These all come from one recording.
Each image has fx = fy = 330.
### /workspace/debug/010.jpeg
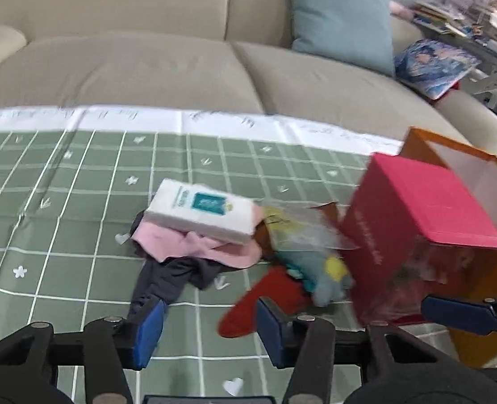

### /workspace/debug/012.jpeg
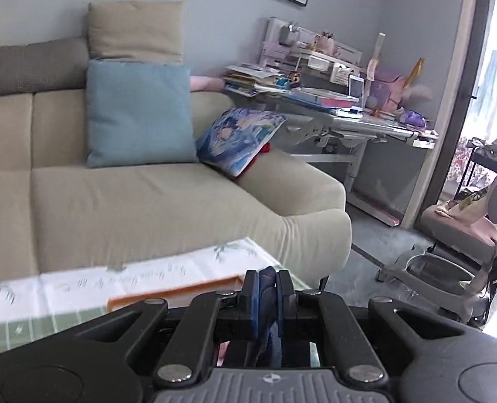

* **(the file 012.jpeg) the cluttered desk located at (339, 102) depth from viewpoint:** 1.214 meters.
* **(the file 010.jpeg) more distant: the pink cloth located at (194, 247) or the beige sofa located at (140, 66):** The beige sofa.
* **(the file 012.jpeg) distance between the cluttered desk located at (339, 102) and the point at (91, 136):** 0.943 meters.
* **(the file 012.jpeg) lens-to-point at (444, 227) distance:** 1.190 meters.
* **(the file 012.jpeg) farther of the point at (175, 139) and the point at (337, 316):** The point at (175, 139).
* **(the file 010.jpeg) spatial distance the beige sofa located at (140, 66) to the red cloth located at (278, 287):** 0.606 meters.
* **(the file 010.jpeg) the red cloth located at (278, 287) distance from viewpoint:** 0.274 meters.
